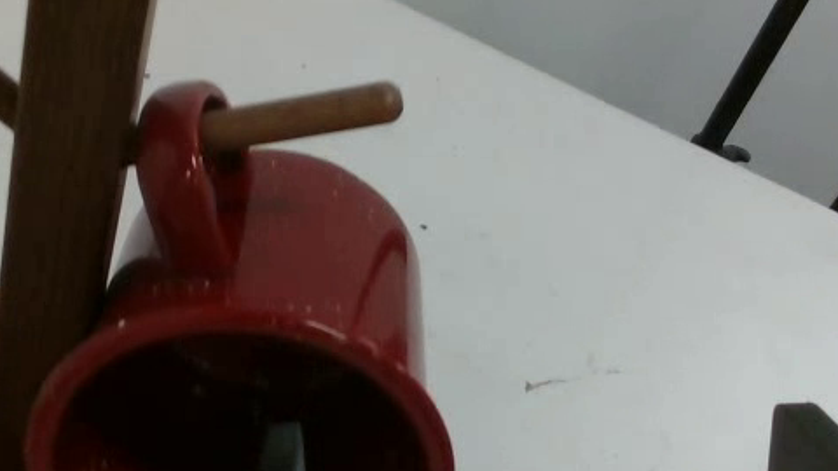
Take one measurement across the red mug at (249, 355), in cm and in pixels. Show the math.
Real span ~ 8.2 cm
Opposite edges: (105, 303), (445, 427)
Span in pixels = sqrt((445 - 105)**2 + (427 - 303)**2) = 362 px
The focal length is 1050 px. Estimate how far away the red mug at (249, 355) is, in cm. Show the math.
Depth = focal length * real span / span in pixels = 1050 * 8.2 / 362 = 23.8 cm
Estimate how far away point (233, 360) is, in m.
0.31
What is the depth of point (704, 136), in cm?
75.9
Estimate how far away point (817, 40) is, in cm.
90.7
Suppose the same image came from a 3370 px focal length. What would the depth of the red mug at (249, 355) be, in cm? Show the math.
Depth = focal length * real span / span in pixels = 3370 * 8.2 / 362 = 76.3 cm
